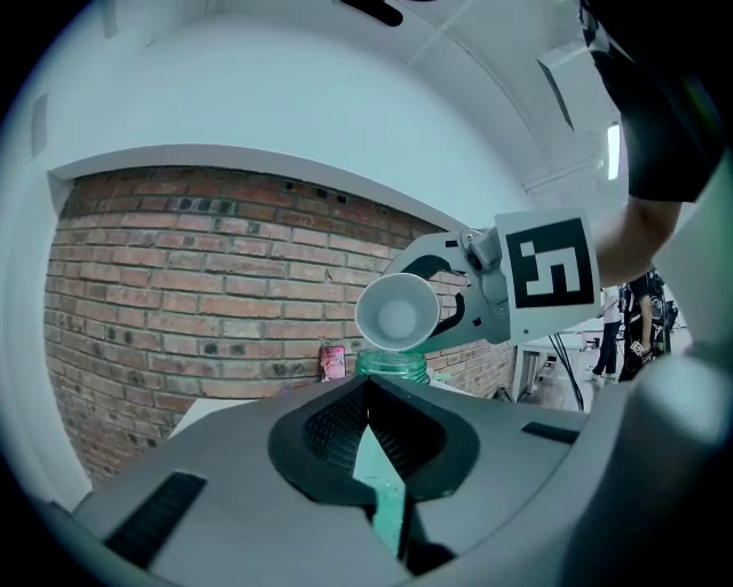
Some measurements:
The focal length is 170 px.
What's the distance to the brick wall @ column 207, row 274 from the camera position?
386 mm
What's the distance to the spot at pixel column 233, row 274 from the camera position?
420 mm
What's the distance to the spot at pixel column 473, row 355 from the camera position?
907 mm
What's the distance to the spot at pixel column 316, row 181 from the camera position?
498 mm
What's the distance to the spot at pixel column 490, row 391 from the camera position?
1022 mm
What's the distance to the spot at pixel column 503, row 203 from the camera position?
1094 mm
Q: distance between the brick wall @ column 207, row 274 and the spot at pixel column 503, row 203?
1834 mm
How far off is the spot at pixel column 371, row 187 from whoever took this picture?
524 mm
